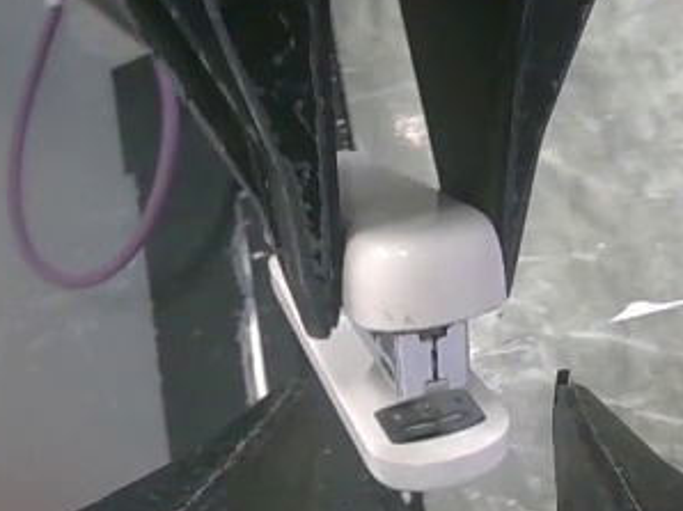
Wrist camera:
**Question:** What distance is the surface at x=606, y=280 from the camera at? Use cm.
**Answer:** 39.8 cm.

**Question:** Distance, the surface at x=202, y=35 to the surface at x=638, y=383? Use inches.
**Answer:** 11.3 in.

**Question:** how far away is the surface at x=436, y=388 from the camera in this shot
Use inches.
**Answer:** 6.8 in.

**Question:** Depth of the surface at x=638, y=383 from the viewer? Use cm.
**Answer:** 38.2 cm.

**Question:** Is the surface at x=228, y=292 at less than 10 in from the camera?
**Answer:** No.

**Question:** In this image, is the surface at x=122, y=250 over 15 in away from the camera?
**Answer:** Yes.

